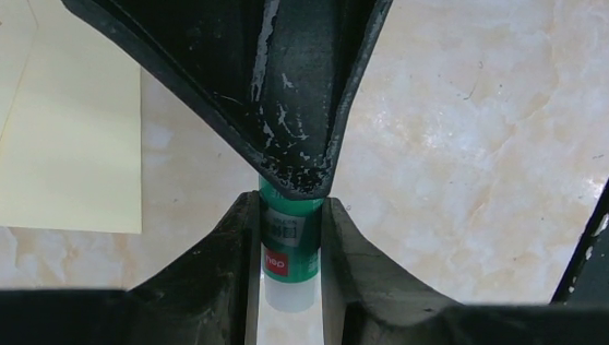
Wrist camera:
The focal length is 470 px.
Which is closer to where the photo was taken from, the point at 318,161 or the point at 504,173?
the point at 318,161
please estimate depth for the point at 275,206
5.3 inches
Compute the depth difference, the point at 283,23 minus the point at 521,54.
-6.0 inches
